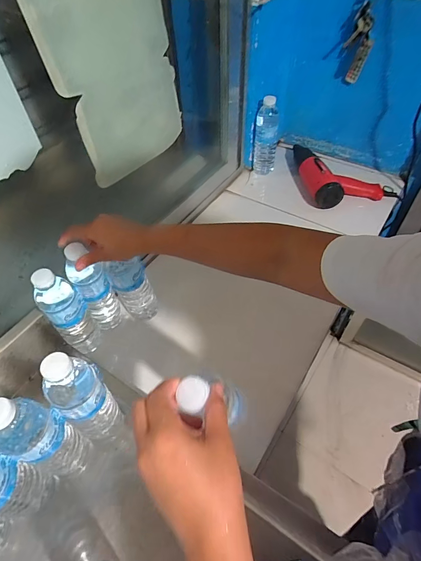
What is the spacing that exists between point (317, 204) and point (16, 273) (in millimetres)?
694

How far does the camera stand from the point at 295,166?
94.1 cm

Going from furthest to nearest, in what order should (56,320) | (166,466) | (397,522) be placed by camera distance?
(56,320)
(397,522)
(166,466)

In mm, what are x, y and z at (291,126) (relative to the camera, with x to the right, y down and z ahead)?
(246, -469, 989)

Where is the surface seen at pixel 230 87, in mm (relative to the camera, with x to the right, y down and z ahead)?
(49, -477, 804)

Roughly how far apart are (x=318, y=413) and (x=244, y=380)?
0.950 meters

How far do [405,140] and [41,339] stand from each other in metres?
0.985

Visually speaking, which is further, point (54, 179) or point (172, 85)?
point (54, 179)

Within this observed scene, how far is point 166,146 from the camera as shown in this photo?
0.653 m

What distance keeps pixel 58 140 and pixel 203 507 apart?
0.774 metres

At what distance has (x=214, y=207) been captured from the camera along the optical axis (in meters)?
0.875

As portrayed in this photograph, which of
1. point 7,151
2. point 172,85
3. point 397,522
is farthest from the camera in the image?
point 172,85

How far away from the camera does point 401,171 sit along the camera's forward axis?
0.929 meters

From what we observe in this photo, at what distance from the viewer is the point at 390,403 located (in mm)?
1412

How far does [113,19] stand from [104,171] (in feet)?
0.689

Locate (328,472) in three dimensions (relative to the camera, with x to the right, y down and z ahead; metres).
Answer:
(0.450, 0.734, 1.241)

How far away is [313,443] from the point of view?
1321mm

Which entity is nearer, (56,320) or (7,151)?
(7,151)

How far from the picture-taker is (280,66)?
2.745ft

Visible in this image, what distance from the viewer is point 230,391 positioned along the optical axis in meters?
0.367

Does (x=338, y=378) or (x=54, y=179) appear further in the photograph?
(x=338, y=378)

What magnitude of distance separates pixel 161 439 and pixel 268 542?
298mm

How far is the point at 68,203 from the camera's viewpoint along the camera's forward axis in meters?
0.815
